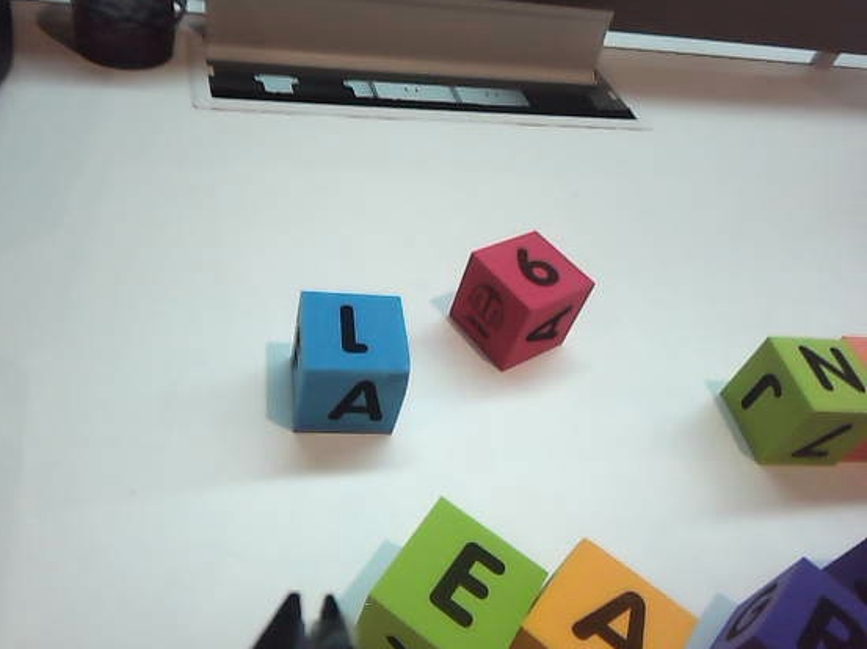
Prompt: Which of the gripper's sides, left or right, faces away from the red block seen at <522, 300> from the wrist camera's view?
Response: left

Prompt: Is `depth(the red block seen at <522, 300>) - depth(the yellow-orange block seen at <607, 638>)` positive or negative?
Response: positive

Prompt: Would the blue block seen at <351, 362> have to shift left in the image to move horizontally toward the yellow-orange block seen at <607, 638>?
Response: no

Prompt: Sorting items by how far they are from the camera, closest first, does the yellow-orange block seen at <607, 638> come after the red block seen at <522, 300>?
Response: no

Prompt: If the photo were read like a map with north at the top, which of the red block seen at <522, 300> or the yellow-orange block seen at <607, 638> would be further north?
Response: the red block

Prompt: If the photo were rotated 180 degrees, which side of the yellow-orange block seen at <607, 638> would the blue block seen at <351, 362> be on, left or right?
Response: right

